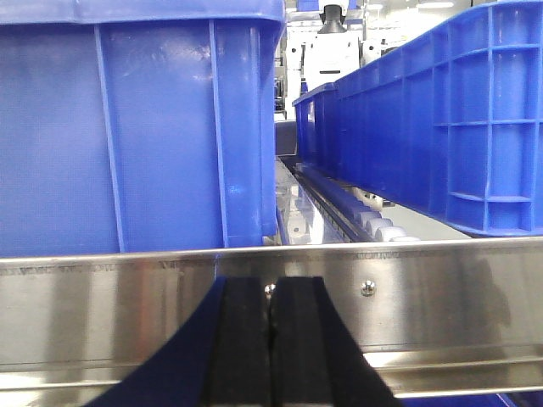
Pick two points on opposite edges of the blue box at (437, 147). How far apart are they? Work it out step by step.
Physical size ≈ 15.4 cm
Opposite edges: (437, 26), (437, 218)
Apparent size = 218 − 26 = 192 px
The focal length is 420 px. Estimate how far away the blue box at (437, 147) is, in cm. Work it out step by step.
Depth = focal length × physical size ÷ apparent size = 420 × 15.4 ÷ 192 = 33.7 cm
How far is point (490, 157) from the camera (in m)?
0.29
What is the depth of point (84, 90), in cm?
24.7
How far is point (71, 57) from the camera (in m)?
0.24
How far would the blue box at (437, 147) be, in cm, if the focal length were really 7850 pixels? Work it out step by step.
Depth = focal length × physical size ÷ apparent size = 7850 × 15.4 ÷ 192 = 629.6 cm
